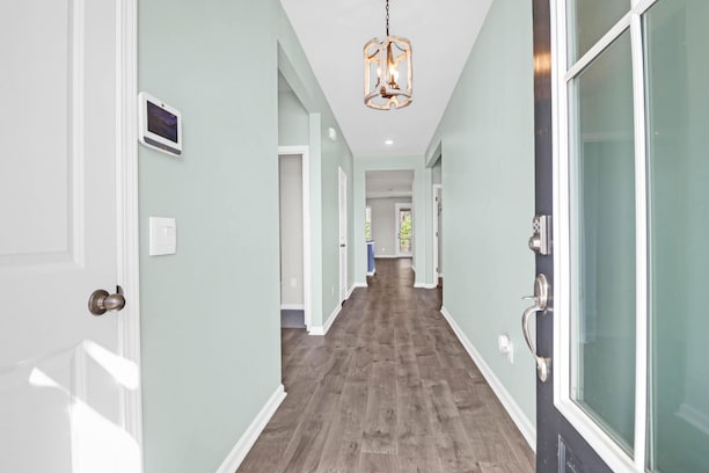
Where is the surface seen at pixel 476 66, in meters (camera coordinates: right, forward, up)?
(0.95, 2.71, 1.32)

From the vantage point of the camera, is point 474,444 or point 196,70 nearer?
point 196,70

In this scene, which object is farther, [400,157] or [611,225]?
[400,157]

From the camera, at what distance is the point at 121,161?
89 centimetres

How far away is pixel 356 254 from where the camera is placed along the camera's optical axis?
7.00 m

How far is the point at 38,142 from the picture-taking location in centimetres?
69

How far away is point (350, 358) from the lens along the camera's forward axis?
2.94m

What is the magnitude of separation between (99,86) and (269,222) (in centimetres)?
124

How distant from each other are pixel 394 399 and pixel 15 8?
231 cm

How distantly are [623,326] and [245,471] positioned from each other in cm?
159

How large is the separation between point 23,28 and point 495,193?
225 centimetres

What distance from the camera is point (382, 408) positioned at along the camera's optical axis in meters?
2.09

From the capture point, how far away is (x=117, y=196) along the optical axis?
88 centimetres

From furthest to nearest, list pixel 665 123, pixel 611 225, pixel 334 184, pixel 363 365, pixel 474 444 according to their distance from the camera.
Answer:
pixel 334 184 > pixel 363 365 > pixel 474 444 > pixel 611 225 > pixel 665 123

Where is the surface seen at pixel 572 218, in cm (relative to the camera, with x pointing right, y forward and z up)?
(47, 75, 4)

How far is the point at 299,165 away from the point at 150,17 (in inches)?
139

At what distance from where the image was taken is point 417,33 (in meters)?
2.60

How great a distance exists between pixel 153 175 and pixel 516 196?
1724 millimetres

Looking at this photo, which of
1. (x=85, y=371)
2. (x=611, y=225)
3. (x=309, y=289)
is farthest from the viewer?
(x=309, y=289)

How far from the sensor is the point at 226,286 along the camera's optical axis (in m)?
1.50

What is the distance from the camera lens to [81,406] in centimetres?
78

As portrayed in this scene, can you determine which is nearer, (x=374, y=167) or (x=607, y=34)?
(x=607, y=34)

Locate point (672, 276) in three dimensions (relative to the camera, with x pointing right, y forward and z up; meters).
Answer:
(0.49, 0.54, -0.06)
